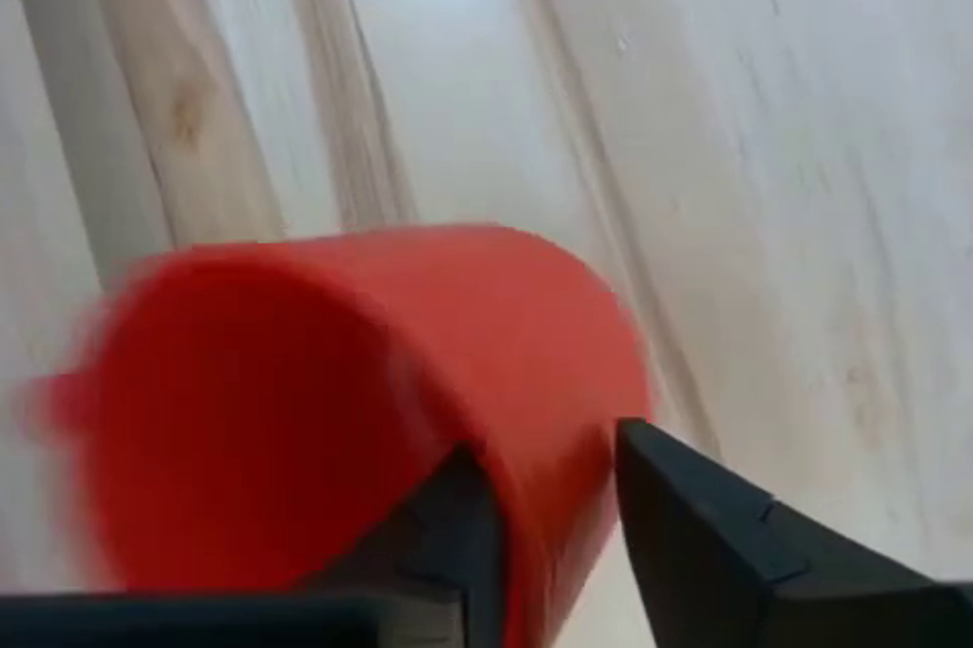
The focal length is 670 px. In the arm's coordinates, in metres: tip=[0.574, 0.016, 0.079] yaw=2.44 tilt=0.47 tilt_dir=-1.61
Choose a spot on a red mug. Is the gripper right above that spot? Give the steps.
Red mug: at (336, 426)
Spot straight below the gripper: (578, 445)
Offset right in the image ~ -0.050 m
Offset up in the image ~ 0.000 m
Image right, in the arm's axes = (cos(yaw), sin(yaw)) = (cos(2.44), sin(2.44)) = (-0.764, 0.645)
Image up, in the arm's axes = (-sin(yaw), cos(yaw)) = (-0.645, -0.764)
Move = offset right * image right + offset up * image up = -0.050 * (-0.764, 0.645) + 0.000 * (-0.645, -0.764) = (0.038, -0.032) m
Target = tip + move = (0.574, 0.016) + (0.038, -0.032) = (0.612, -0.016) m
Distance to move = sqrt(0.038**2 + (-0.032)**2) = 0.050 m
Lined up (within 0.02 m)? 0.050 >= 0.02, so no
